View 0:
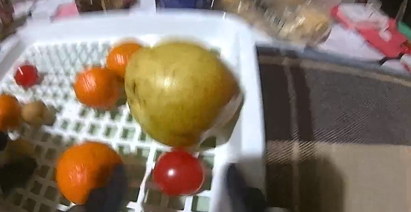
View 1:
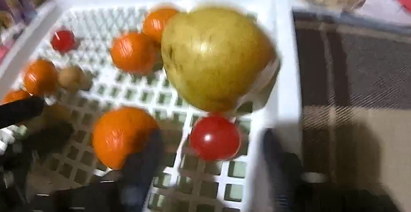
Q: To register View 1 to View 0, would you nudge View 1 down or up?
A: Down.
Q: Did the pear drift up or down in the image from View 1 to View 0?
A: Down.
